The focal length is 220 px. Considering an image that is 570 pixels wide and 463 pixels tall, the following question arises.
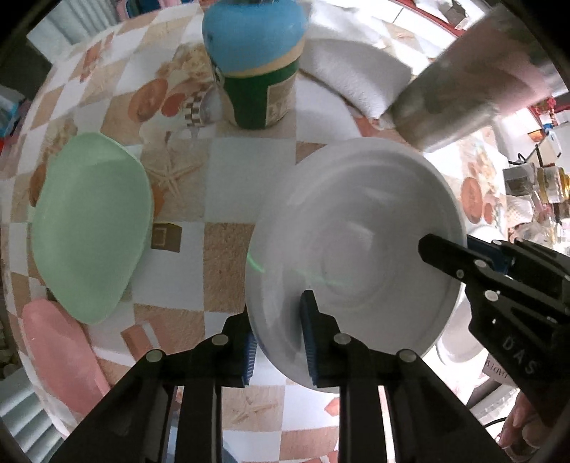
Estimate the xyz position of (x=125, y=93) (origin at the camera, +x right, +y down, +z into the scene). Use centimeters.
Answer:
(-15.1, -14.6, 13.4)

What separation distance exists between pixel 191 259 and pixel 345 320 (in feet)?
0.372

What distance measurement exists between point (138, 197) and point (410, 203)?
18.4 cm

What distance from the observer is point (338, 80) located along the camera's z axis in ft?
0.456

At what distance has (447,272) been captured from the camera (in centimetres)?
9.6

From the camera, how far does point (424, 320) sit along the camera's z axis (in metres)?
0.115

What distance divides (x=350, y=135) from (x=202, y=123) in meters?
0.117

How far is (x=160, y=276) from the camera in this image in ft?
0.468

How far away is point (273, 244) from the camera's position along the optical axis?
0.091 meters

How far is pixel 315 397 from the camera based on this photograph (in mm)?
155

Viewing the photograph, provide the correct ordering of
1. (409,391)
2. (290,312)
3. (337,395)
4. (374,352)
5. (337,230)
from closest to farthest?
(409,391)
(374,352)
(290,312)
(337,230)
(337,395)

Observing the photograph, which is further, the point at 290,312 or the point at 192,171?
the point at 192,171

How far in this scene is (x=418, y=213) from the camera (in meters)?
0.116

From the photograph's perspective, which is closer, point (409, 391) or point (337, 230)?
point (409, 391)

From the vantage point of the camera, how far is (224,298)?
0.147 meters

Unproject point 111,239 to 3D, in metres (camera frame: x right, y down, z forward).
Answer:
(-0.134, -0.003, 0.137)

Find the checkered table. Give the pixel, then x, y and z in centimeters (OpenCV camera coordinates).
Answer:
[249,185], at (-2.1, -4.0, 14.8)

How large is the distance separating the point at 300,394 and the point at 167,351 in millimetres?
116
